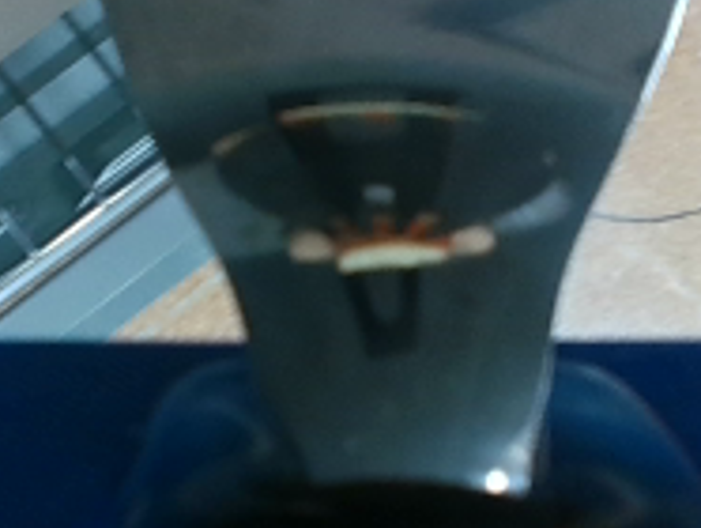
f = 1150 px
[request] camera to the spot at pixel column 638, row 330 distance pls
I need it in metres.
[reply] 0.395 m.
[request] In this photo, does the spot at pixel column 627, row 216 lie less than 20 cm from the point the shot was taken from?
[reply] No.
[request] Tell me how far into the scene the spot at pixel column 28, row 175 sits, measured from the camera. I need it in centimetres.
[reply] 28.4 cm.
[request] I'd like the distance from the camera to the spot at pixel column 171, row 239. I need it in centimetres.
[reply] 30.0 cm.
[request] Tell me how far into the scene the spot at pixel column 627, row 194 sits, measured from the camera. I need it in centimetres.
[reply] 39.1 cm.
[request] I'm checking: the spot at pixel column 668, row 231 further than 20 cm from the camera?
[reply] Yes.
